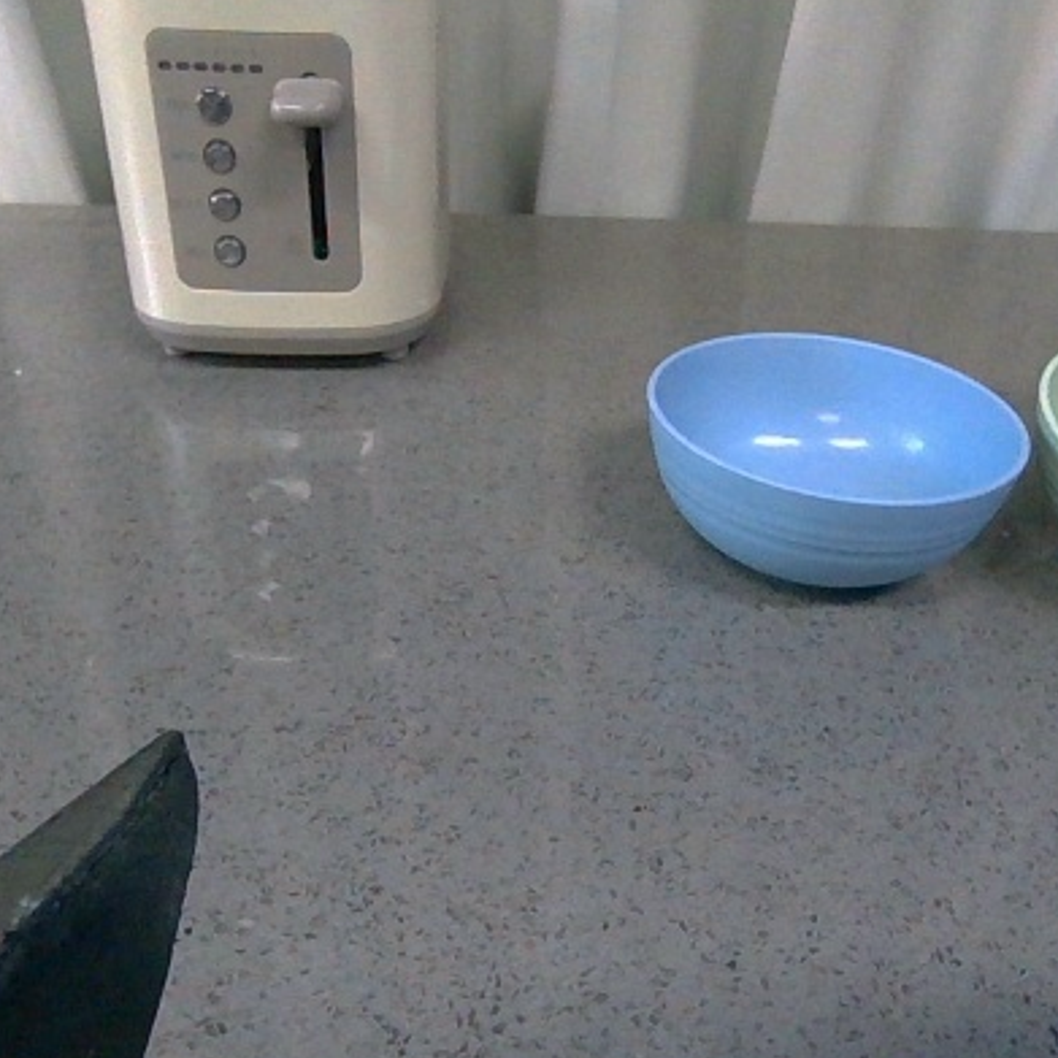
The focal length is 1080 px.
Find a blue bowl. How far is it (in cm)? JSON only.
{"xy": [834, 461], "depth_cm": 43.8}
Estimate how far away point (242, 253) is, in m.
0.480
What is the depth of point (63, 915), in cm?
7.6
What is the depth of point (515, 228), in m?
0.738
